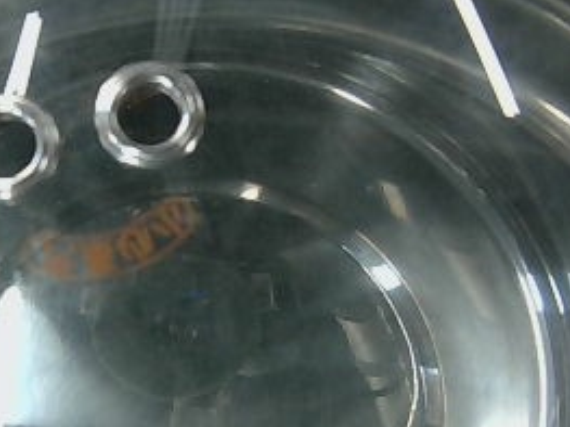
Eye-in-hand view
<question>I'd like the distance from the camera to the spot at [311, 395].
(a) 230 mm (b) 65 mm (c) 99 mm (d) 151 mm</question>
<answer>(a)</answer>
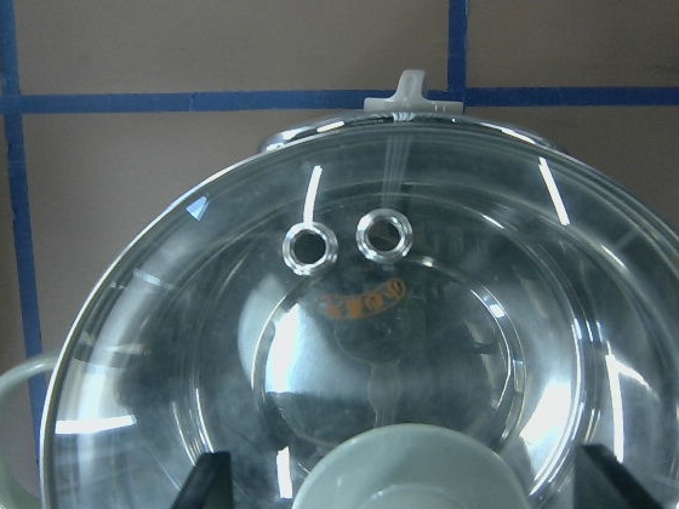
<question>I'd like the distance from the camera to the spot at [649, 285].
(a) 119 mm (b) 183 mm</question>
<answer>(b)</answer>
